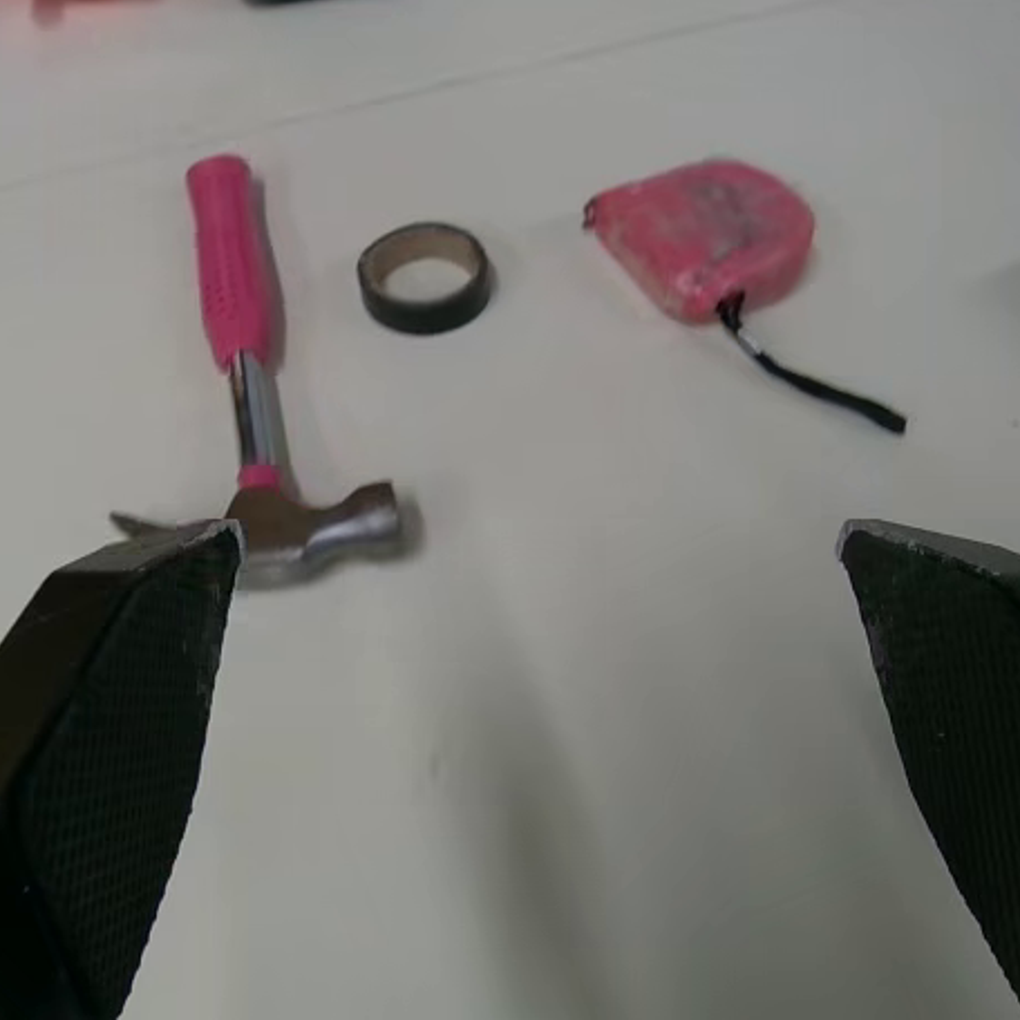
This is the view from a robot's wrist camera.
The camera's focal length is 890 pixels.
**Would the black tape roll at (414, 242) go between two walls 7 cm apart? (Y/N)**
Y

